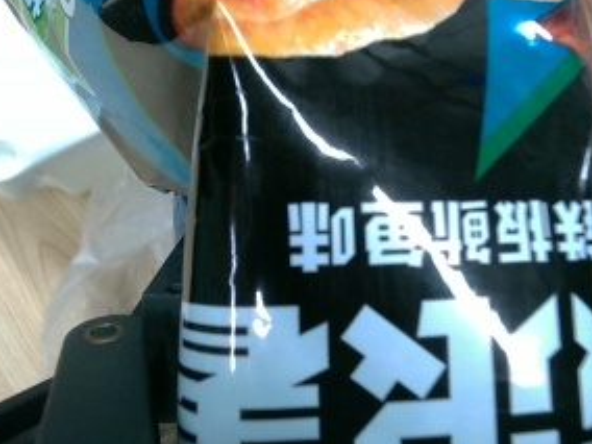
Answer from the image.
**Question:** Work out how far pixel (40, 234) is from the camera's viewpoint. (in m) Just the number.
**Answer:** 0.250

**Question:** depth of pixel (497, 359)
(in m) Just the number.
**Answer:** 0.060

**Question:** How much distance separates the camera from pixel (269, 63), in m? Just the number.
**Answer:** 0.060

**Question:** How far is it from pixel (269, 63) over to pixel (217, 90), in m? Just the number.
**Answer:** 0.008

**Question:** How far is pixel (140, 417) away from pixel (40, 234), in m? Just the number.
**Answer:** 0.226

